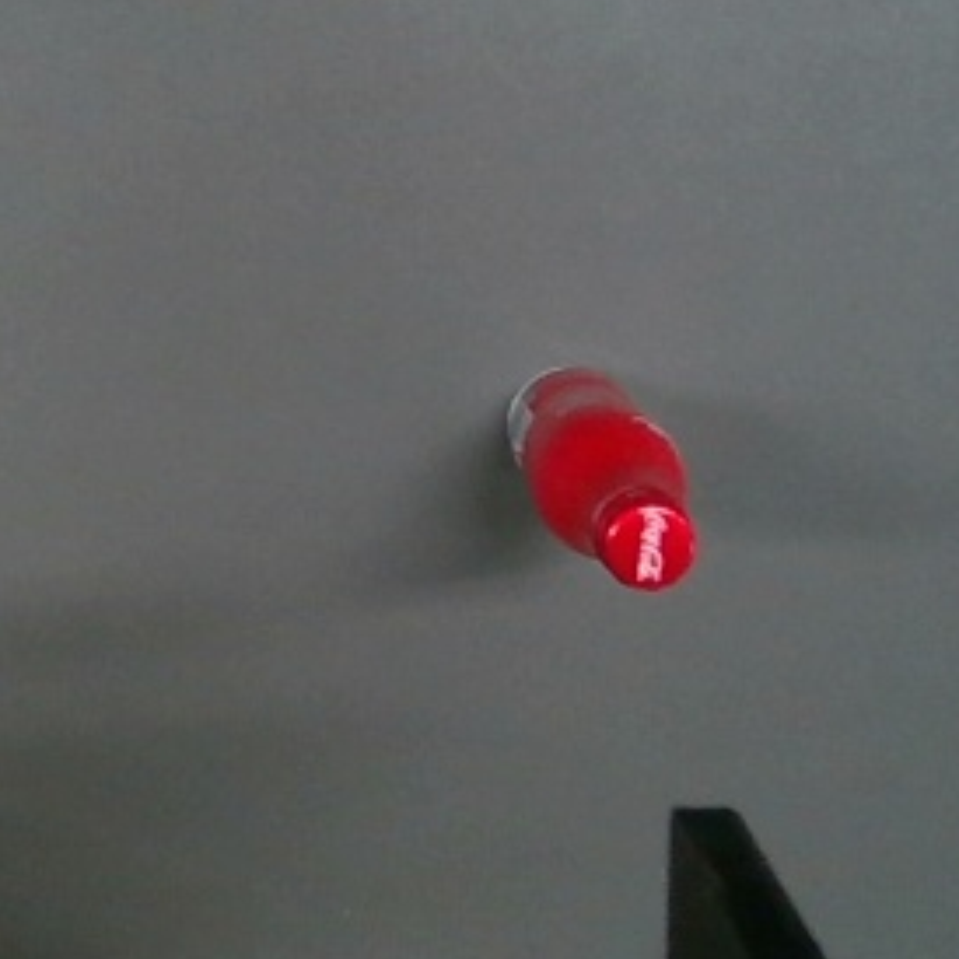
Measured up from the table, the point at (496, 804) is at 0 millimeters.
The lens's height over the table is 573 millimeters.
